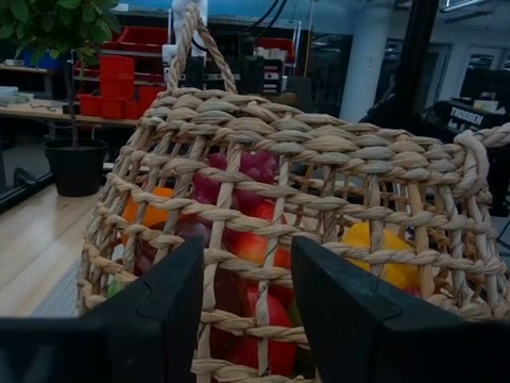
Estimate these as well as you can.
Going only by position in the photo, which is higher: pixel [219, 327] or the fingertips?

the fingertips

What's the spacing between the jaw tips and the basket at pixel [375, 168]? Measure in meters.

0.097

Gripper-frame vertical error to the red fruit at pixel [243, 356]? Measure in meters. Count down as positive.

0.081

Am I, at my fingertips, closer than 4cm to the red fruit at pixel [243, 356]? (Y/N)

N

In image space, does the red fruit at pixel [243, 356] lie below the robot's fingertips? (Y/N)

Y

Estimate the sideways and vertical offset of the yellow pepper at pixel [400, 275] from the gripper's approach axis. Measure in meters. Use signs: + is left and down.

(-0.081, 0.043)

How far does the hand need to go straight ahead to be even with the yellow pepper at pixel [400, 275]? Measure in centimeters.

5.5

